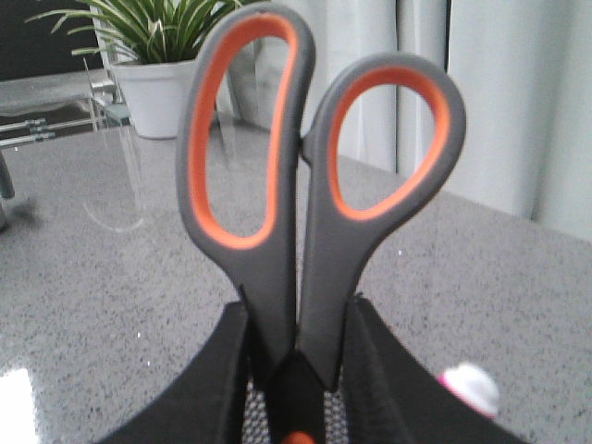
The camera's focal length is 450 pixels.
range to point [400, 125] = 57.0 cm.
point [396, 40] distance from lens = 53.9 cm.
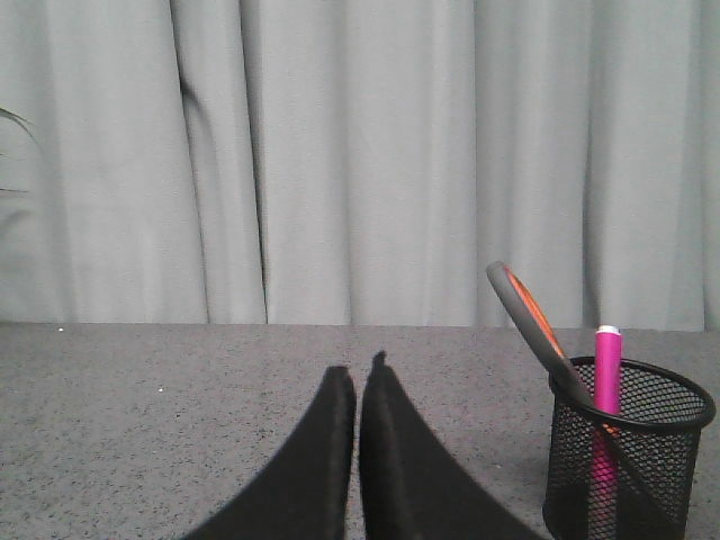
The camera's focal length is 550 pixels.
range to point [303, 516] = 6.4 cm.
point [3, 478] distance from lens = 39.2 cm.
